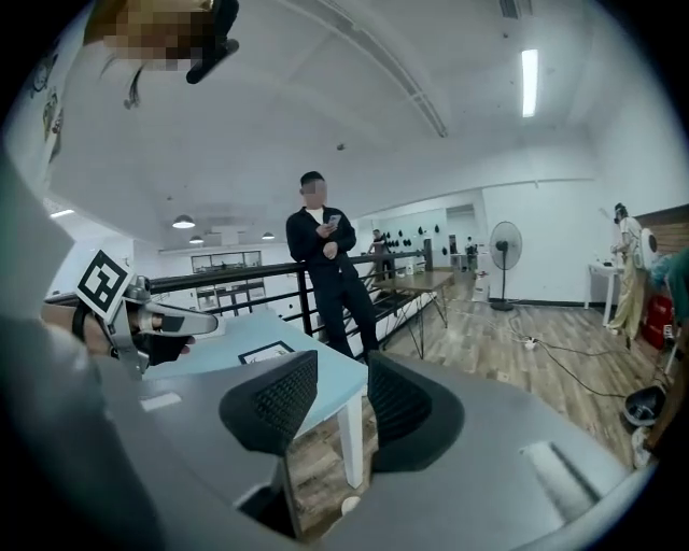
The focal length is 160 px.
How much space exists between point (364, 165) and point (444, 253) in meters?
3.407

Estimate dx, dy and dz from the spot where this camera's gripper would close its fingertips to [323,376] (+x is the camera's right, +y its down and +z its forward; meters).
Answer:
(-0.040, 0.191, 0.249)

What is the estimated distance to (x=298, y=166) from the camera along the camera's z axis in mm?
3427

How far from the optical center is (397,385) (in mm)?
76

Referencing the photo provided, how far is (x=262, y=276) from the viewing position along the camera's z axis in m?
1.010

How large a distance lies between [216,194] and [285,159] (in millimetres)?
2217

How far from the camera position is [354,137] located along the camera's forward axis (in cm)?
271.9

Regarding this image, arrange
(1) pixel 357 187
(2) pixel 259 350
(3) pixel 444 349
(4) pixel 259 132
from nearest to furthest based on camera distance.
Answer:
(2) pixel 259 350 < (3) pixel 444 349 < (4) pixel 259 132 < (1) pixel 357 187

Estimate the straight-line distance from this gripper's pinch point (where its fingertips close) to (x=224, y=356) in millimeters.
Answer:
534

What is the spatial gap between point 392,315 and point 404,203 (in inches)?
103.41

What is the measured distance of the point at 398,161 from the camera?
3187mm

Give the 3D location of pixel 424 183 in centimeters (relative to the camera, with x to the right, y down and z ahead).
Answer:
(173.9, -196.5, 296.9)

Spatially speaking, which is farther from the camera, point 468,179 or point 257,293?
point 257,293

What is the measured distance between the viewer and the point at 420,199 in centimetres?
315.3

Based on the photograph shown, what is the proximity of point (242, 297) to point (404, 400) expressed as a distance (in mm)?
7230

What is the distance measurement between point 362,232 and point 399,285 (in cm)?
380.3

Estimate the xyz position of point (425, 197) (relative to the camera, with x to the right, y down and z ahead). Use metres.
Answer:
(1.763, -1.667, 3.042)

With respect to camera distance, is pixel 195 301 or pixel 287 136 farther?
pixel 195 301

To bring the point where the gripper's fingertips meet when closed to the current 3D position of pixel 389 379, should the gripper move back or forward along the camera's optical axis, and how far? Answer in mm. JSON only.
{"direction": "back", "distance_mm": 23}

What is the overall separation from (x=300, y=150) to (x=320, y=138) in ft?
1.707

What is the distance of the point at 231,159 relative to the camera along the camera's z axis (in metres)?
2.609

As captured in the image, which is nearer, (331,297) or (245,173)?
(331,297)

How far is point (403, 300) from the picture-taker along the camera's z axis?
2.437 m

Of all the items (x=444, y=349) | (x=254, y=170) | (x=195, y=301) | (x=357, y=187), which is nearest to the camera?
(x=444, y=349)

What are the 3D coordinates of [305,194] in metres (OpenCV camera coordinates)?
(-0.278, -0.600, 1.104)

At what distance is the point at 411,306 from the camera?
2525 mm

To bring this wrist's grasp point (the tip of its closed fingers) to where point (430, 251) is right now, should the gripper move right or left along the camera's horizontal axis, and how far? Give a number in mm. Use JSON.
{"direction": "right", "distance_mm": 1817}
